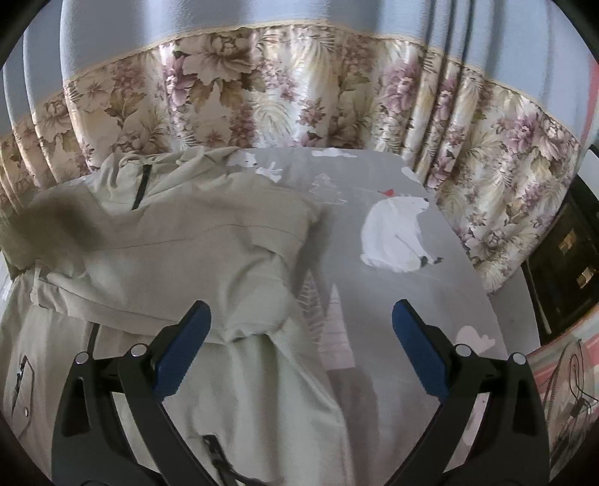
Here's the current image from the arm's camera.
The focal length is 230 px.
- Give me the range from the camera to the spot at pixel (315, 375).
- 150 mm
- In terms of distance from the camera, does the spot at pixel (168, 87) exceed the spot at pixel (438, 188)?
- no
- Which one is closer up, the spot at pixel (157, 303) or the spot at pixel (318, 116)?
- the spot at pixel (157, 303)
- Distance of the spot at pixel (390, 89) from the lens?
- 348 mm
- Give me the direct distance from the spot at pixel (157, 303) to the spot at pixel (168, 87).
- 412 mm
